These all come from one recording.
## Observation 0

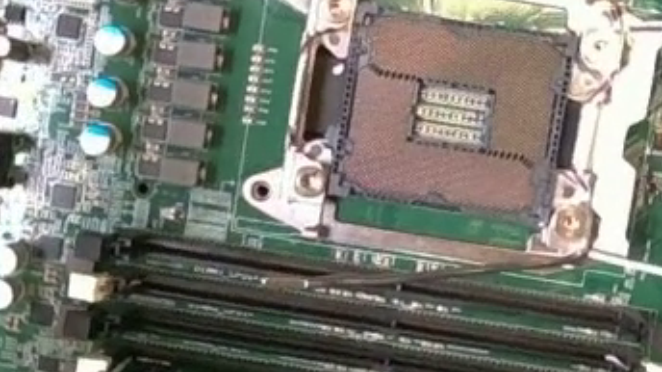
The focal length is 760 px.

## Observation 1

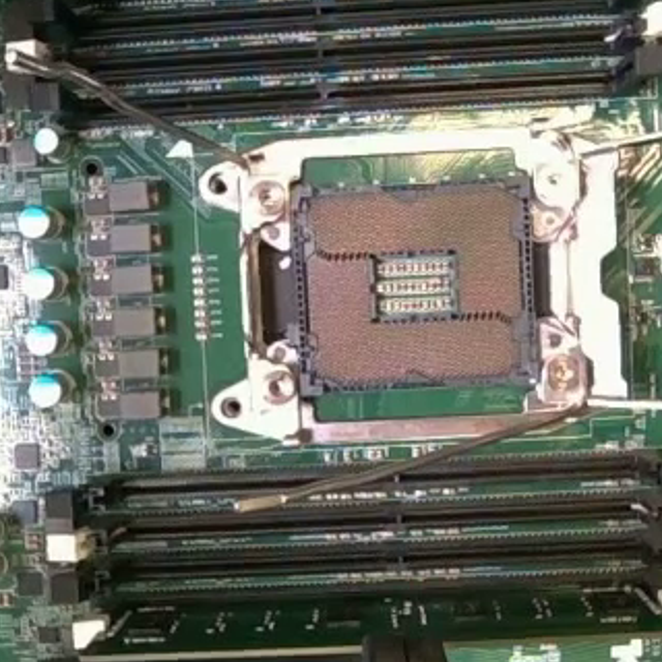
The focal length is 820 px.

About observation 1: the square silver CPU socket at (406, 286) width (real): 3.4 in
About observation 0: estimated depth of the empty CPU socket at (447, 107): 8.1 in
